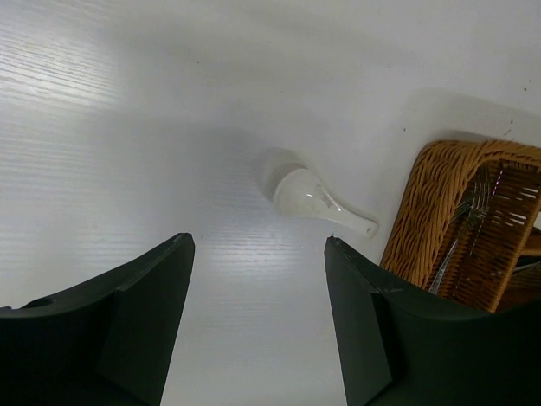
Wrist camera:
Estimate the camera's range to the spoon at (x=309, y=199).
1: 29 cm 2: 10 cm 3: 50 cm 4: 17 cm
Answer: 1: 29 cm
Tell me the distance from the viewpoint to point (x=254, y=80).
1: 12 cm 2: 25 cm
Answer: 2: 25 cm
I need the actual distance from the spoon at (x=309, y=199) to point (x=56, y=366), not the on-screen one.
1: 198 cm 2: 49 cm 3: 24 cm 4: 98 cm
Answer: 3: 24 cm
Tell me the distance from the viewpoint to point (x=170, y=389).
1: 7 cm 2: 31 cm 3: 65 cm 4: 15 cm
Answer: 2: 31 cm
